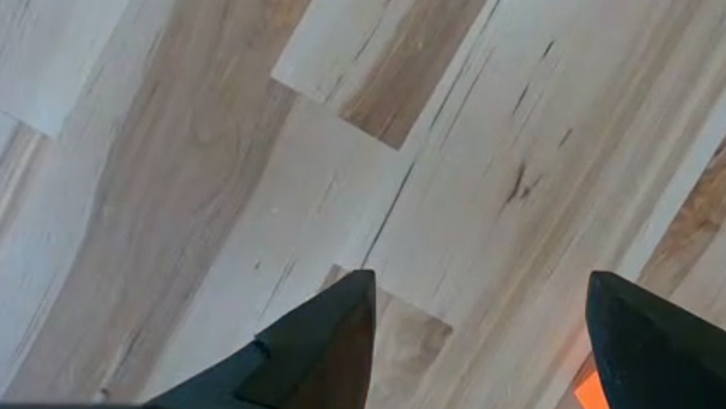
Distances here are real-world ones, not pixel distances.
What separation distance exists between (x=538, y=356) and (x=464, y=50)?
0.331 feet

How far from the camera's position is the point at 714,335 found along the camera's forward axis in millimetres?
72

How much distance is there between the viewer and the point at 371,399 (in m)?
0.18

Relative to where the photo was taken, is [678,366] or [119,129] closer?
[678,366]

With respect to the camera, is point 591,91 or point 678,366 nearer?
point 678,366

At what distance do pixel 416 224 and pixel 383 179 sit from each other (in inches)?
0.68

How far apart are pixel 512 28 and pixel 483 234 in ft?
0.21

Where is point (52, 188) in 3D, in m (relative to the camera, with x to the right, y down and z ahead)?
(-0.091, -0.005, 0.178)

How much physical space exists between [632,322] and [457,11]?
0.11 m

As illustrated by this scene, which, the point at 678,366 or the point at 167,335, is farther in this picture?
the point at 167,335

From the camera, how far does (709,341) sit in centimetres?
7.1

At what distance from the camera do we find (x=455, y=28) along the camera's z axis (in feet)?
0.54

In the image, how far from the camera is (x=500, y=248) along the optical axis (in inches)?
6.81

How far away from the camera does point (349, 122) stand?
0.558ft

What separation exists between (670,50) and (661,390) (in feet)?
0.41

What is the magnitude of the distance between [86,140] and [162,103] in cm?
2.5

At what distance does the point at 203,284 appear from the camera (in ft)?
0.59

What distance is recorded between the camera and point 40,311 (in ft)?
0.60

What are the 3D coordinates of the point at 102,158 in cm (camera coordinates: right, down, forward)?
(-7.6, -1.3, 17.5)

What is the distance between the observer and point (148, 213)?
0.18 metres

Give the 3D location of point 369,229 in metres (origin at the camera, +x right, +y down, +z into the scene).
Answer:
(0.003, 0.008, 0.174)
